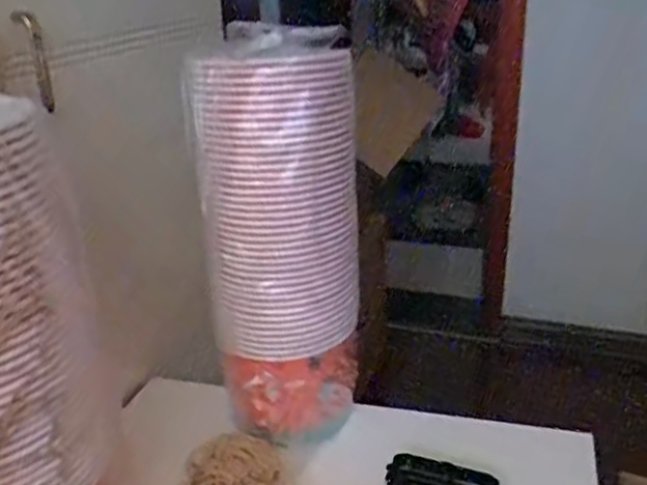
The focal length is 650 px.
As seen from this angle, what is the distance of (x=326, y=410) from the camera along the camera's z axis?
0.73 meters

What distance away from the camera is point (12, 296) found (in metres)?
0.43

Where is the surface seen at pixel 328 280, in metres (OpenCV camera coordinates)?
(0.005, 0.040, 0.690)

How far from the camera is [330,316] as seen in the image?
707 mm

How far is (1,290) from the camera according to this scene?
42.7cm

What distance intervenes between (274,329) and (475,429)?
29.4 centimetres

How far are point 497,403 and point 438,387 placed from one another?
7.2 cm

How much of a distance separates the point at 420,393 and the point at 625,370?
23.8cm

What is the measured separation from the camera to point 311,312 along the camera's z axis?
0.70m

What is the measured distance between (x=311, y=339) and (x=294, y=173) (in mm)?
186

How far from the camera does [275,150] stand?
0.62 m

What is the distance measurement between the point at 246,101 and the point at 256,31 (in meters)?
0.12

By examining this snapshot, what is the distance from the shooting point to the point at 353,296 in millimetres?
721

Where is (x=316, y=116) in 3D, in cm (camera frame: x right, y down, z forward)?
(-0.7, -12.2, 63.1)

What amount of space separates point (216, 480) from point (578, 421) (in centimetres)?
42.2

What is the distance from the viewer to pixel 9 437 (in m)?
0.46

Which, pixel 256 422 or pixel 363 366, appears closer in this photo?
pixel 256 422

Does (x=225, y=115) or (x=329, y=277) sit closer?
(x=225, y=115)

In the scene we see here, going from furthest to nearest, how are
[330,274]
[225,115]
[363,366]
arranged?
[363,366]
[330,274]
[225,115]

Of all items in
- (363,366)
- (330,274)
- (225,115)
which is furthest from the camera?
(363,366)

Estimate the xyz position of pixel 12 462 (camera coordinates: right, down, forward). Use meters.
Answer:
(-0.224, 0.159, 0.470)

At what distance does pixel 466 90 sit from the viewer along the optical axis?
402 mm

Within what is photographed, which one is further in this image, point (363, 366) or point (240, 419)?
point (363, 366)
